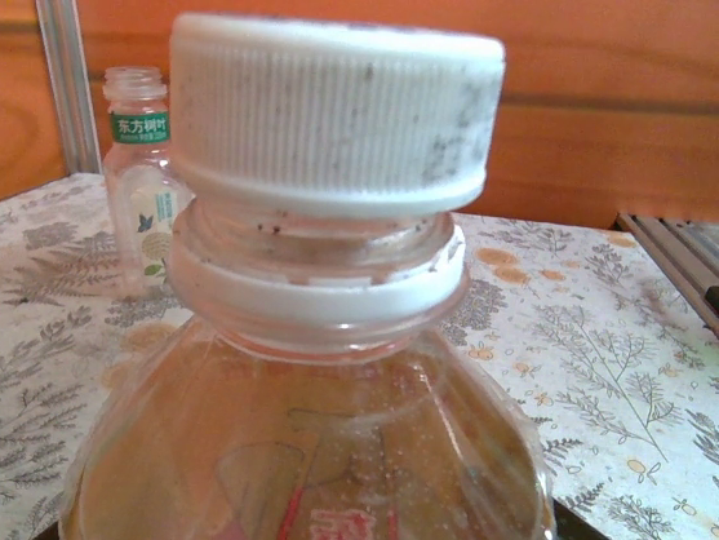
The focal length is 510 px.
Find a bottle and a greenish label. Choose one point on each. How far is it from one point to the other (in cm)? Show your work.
Bottle: at (146, 194), depth ≈ 34.7 cm
Greenish label: at (129, 128), depth ≈ 33.4 cm
Gap across the image ≈ 4.2 cm
Depth gap = 34.7 - 33.4 = 1.3 cm
Total distance = √(gap across the image² + depth gap²) = √(4.2² + 1.3²) = 4.4 cm
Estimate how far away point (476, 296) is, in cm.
41.1
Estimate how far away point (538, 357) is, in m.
0.335
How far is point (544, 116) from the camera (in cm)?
56.7
